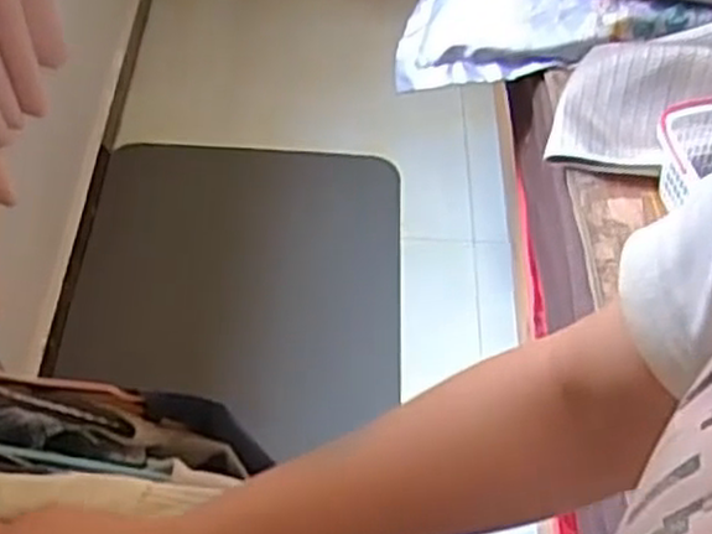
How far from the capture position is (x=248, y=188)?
1.836 metres

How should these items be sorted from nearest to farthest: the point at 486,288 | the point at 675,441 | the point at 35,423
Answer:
the point at 675,441, the point at 35,423, the point at 486,288

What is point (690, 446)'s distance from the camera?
0.312m

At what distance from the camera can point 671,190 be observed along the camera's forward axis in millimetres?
1133

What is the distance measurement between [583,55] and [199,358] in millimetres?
989

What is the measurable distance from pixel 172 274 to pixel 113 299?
4.99 inches

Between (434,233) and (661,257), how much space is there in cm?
141.6

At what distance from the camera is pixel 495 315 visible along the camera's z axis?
176.4 cm

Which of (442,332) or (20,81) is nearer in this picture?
(20,81)

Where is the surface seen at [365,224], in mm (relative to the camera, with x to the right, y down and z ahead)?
(19, -87, 1843)

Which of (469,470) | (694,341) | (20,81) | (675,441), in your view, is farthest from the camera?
(20,81)

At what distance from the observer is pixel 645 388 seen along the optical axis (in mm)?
399

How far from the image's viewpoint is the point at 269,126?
182.1 centimetres

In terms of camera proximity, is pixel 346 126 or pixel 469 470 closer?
pixel 469 470

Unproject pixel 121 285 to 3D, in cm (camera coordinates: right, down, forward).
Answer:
(-46.9, 3.6, 180.6)

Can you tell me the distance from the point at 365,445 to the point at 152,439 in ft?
0.637

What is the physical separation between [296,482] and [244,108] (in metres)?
1.436

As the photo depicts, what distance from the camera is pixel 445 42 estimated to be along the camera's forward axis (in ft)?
4.383

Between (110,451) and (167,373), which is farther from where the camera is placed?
(167,373)

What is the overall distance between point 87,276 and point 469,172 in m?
0.776

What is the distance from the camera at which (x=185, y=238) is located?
183.1 centimetres

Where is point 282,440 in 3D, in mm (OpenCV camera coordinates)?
(-147, 342, 1830)

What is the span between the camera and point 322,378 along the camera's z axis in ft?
6.120
